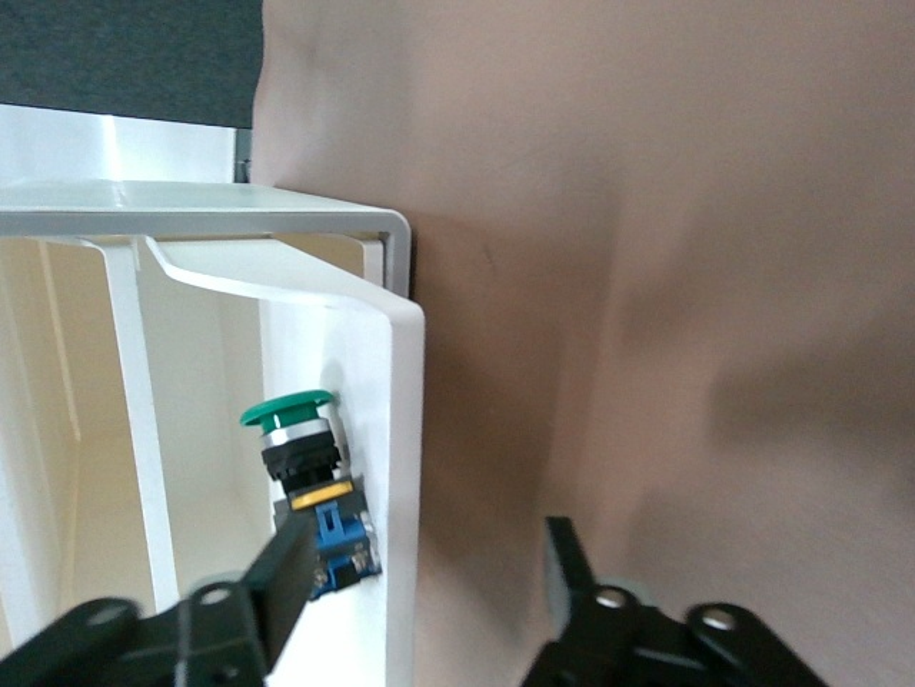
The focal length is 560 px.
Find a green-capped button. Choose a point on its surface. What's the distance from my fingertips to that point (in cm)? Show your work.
Where the fingertips would meet: pixel (427, 559), depth ≈ 16.4 cm
Green-capped button: pixel (293, 408), depth ≈ 22.8 cm
Forward = object depth - fingertip depth = 22.8 - 16.4 = 6.4 cm
Right of the fingertips ≈ -5.9 cm
Down from the fingertips ≈ -3.8 cm
Total distance = sqrt(forward^2 + right^2 + down^2) = sqrt(6.4^2 + (-5.9)^2 + (-3.8)^2) = 9.5 cm
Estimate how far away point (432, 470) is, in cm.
34.6
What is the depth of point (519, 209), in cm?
25.0
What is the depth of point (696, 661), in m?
0.10
